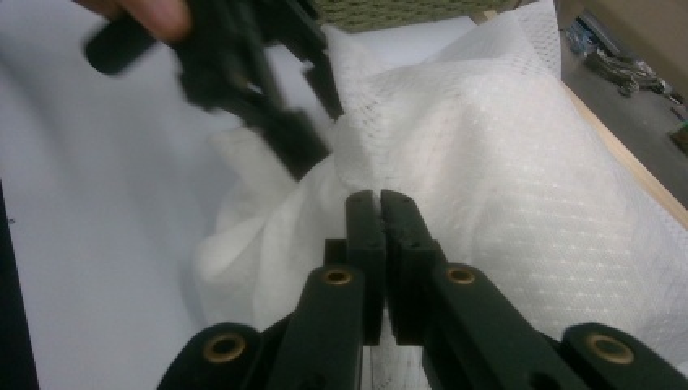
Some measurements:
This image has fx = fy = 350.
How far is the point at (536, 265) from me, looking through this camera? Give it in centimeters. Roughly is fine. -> The camera is 14 centimeters from the point at (536, 265).
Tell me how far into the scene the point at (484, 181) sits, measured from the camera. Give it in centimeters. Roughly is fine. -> I'd estimate 15 centimeters.
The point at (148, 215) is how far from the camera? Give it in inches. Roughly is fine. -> The camera is 9 inches from the point at (148, 215).
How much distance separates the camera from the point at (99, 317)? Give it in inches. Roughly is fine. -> It's about 8 inches away.
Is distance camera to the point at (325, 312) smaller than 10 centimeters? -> yep
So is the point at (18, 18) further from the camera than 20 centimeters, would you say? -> yep
